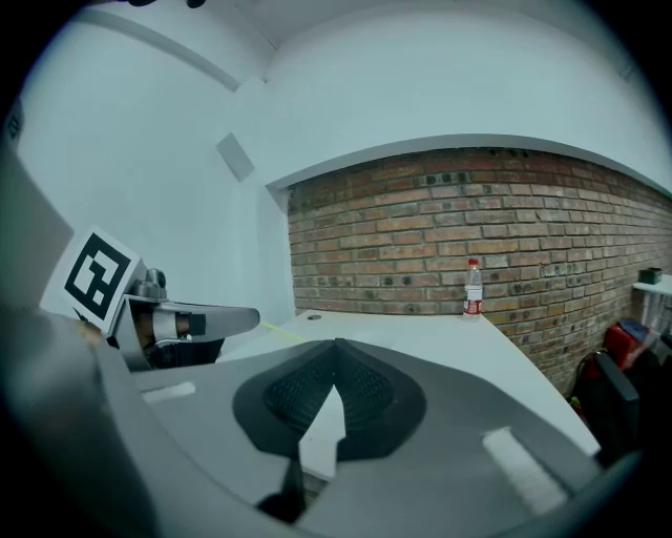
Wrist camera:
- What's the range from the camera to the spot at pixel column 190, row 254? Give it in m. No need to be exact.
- Approximately 0.51 m.
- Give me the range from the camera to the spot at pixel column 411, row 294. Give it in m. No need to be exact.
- Approximately 0.62 m.
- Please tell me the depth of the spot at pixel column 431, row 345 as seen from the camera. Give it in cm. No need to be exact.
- Approximately 39 cm.
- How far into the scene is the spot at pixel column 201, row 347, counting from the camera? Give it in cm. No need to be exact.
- Approximately 12 cm.
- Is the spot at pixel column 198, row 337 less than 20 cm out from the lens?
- Yep.
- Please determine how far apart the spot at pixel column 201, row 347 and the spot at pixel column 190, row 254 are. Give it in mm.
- Approximately 619 mm.
